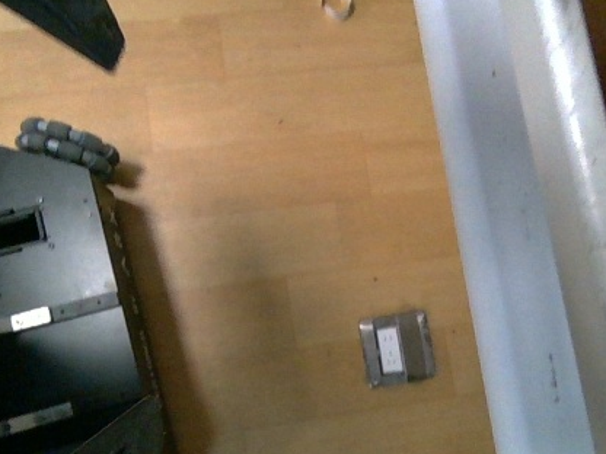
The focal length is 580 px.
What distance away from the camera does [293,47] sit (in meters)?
1.077

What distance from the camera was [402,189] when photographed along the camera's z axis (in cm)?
103.4

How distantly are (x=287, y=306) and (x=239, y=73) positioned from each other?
0.422m

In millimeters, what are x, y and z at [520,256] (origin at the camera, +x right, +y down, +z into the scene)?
(94, 13, 245)

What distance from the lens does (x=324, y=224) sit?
1.016 m

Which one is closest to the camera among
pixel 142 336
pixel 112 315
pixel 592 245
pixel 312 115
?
pixel 592 245

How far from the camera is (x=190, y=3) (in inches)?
42.85

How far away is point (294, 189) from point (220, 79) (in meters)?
0.238

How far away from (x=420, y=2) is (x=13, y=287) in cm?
70.8

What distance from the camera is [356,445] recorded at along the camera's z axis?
3.094 feet

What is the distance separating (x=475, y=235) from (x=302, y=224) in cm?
76.9

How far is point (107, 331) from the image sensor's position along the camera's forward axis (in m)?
0.784

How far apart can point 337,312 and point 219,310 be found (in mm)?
200

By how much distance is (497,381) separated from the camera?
236 millimetres

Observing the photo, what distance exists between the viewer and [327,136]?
1.046 meters

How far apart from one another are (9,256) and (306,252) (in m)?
0.450

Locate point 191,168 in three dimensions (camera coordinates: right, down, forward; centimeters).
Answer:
(-19.0, -9.9, 102.7)

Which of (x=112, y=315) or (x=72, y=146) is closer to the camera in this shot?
(x=112, y=315)

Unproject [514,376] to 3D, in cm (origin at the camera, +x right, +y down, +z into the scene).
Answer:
(8.9, 6.3, 23.3)

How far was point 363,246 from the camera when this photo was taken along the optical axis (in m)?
1.012

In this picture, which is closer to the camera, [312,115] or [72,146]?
[72,146]

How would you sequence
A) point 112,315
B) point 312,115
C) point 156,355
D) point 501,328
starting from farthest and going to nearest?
point 312,115, point 156,355, point 112,315, point 501,328

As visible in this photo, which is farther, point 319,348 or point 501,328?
point 319,348
